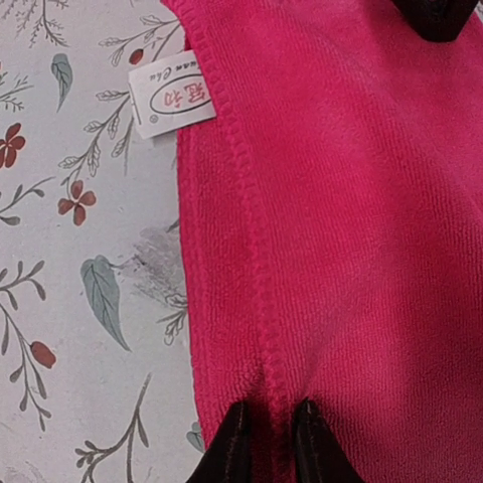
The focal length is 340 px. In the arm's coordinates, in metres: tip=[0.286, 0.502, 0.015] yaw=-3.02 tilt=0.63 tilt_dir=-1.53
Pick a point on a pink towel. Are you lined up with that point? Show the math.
Pink towel: at (376, 256)
Spot straight below the gripper: (270, 410)
Offset right in the picture ≈ 0.032 m
Offset up in the picture ≈ 0.046 m
Picture right, in the arm's axes = (cos(yaw), sin(yaw)) = (cos(-3.02), sin(-3.02)) = (-0.993, -0.121)
Picture up, in the arm's axes = (-sin(yaw), cos(yaw)) = (0.121, -0.993)
Move = offset right · picture right + offset up · picture up = 0.032 · (-0.993, -0.121) + 0.046 · (0.121, -0.993) = (-0.026, -0.050) m
Target = tip + move = (0.286, 0.502) + (-0.026, -0.050) = (0.260, 0.452) m
Distance to move = √((-0.026)² + (-0.050)²) = 0.056 m
Lined up (within 0.02 m)? 0.056 ≥ 0.02, so no
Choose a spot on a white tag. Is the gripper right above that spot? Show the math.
White tag: at (170, 95)
Spot straight below the gripper: (270, 410)
Offset right in the picture ≈ -0.032 m
Offset up in the picture ≈ 0.106 m
Picture right, in the arm's axes = (cos(yaw), sin(yaw)) = (cos(-3.02), sin(-3.02)) = (-0.993, -0.121)
Picture up, in the arm's axes = (-sin(yaw), cos(yaw)) = (0.121, -0.993)
Move = offset right · picture right + offset up · picture up = -0.032 · (-0.993, -0.121) + 0.106 · (0.121, -0.993) = (0.045, -0.101) m
Target = tip + move = (0.286, 0.502) + (0.045, -0.101) = (0.331, 0.401) m
Distance to move = √(0.045² + (-0.101)²) = 0.111 m
Lined up (within 0.02 m)? 0.111 ≥ 0.02, so no
